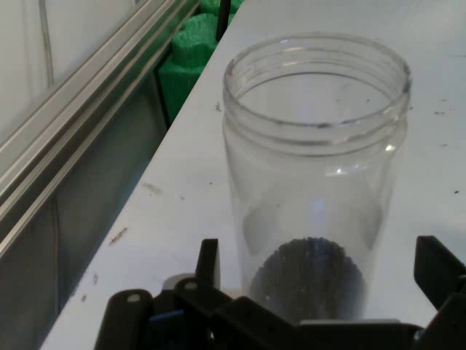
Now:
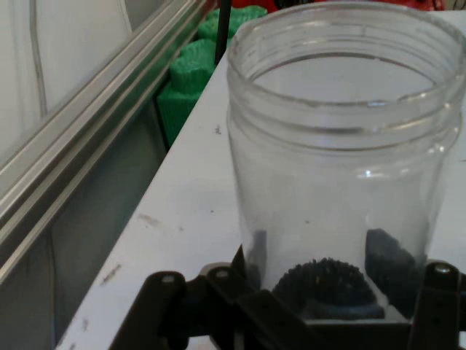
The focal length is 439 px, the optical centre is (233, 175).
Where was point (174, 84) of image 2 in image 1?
[175, 57]
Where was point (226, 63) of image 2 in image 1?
[227, 41]
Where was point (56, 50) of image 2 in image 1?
[63, 21]
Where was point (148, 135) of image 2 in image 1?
[148, 106]
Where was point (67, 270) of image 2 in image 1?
[69, 232]
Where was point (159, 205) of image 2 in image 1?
[162, 175]
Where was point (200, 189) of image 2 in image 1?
[200, 163]
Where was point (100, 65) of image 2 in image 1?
[105, 37]
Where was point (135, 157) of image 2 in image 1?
[135, 127]
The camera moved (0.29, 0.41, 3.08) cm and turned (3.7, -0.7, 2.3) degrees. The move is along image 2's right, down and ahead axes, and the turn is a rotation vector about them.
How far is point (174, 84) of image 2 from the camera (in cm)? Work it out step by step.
In image 1: (175, 57)
Lens distortion: small
Without the rotation = (175, 57) rotated by (-3.7, 0.7, -2.3) degrees = (177, 89)
Parallax in y = 89 − 84 = 5 px, too small to triangulate
Depth ≈ 70.1 cm
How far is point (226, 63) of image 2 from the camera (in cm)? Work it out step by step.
In image 1: (227, 41)
Lens distortion: small
Without the rotation = (227, 41) rotated by (-3.7, 0.7, -2.3) degrees = (228, 72)
Parallax in y = 72 − 63 = 9 px, too small to triangulate
Depth ≈ 56.0 cm
